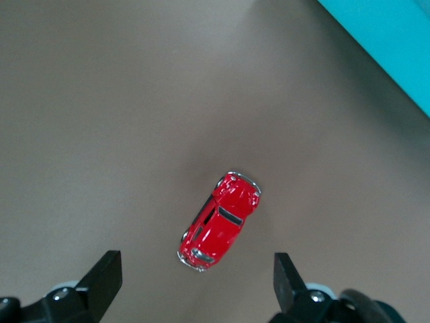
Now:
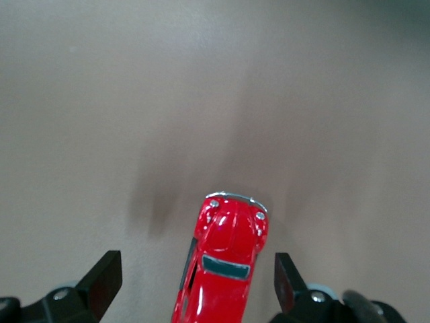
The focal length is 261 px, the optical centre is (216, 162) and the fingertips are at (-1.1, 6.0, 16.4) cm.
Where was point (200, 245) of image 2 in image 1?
[218, 200]
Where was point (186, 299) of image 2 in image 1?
[201, 228]
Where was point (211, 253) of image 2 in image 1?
[224, 206]
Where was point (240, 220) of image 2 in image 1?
[245, 193]
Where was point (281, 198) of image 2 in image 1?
[269, 187]
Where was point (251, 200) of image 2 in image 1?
[253, 183]
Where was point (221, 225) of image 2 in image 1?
[231, 192]
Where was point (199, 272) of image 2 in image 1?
[215, 214]
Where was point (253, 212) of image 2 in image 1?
[253, 190]
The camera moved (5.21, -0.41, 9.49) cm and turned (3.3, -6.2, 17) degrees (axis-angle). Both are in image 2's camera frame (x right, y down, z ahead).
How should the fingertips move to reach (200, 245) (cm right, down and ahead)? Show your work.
Match in image 1: (218, 200)
Lens distortion: small
Without the rotation = (218, 200) rotated by (-3.3, 6.2, -17) degrees = (260, 209)
Shift in x = 260 - 200 = 60 px
Pixels from centre = 260 - 216 = 44 px
Depth = (focal length * move right - pixels from centre * move ahead) / shift = (261 * 5.21 - 44 * 9.49) / 60 = (1359.81 - 417.56) / 60 = 942.25 / 60 = 15.7 cm
Right of the camera = (x - centre x) * depth / focal length = (200 - 216) * 15.7 / 261 = -1.0 cm
Down from the camera = (y - centre y) * depth / focal length = (245 - 162) * 15.7 / 261 = 5.0 cm
From the fingertips = (right, down, depth) - fingertips = (-1.0, 5.0, 15.7) - (-1.1, 6.0, 16.4) = (0.1, -1.0, -0.7) cm
Between the fingers? maybe
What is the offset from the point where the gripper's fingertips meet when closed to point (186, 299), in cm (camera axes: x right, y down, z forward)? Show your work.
Match in image 1: (201, 228)
Lens distortion: small
Without the rotation = (201, 228) rotated by (-3.3, 6.2, -17) degrees = (251, 242)
Shift in x = 251 - 186 = 65 px
Pixels from centre = 251 - 216 = 35 px
Depth = (focal length * move right - pixels from centre * move ahead) / shift = (261 * 5.21 - 35 * 9.49) / 65 = (1359.81 - 332.15) / 65 = 1027.66 / 65 = 15.8 cm
Right of the camera = (x - centre x) * depth / focal length = (186 - 216) * 15.8 / 261 = -1.8 cm
Down from the camera = (y - centre y) * depth / focal length = (299 - 162) * 15.8 / 261 = 8.3 cm
From the fingertips = (right, down, depth) - fingertips = (-1.8, 8.3, 15.8) - (-1.1, 6.0, 16.4) = (-0.7, 2.3, -0.6) cm
Between the fingers? no
